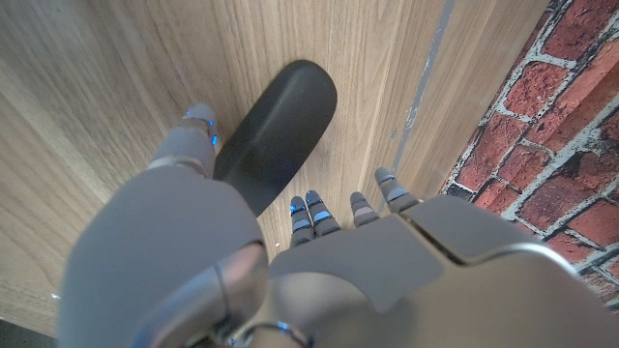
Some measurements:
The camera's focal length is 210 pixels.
1. Give me the range from the camera to the spot at column 342, row 178.
12.5 inches
2. whats closer to the camera the spot at column 339, row 67 or the spot at column 54, row 66
the spot at column 54, row 66
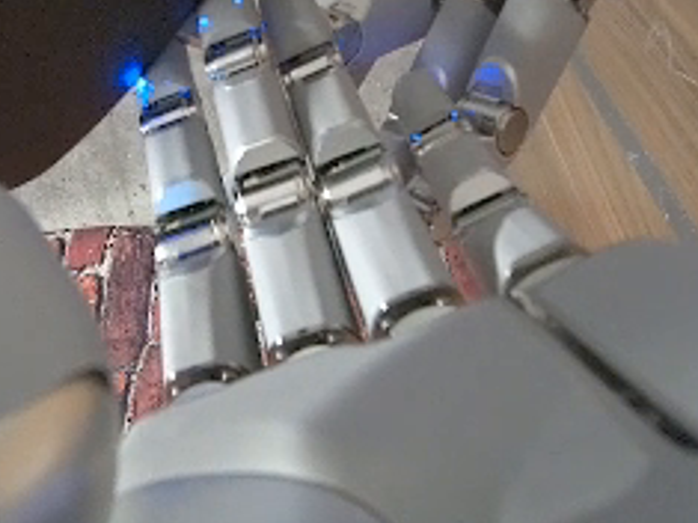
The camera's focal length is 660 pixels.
3. Give me the range from the camera to the spot at column 108, row 37.
4.7 inches
4. whats closer to the camera the spot at column 161, row 54 or the spot at column 693, row 54
the spot at column 161, row 54
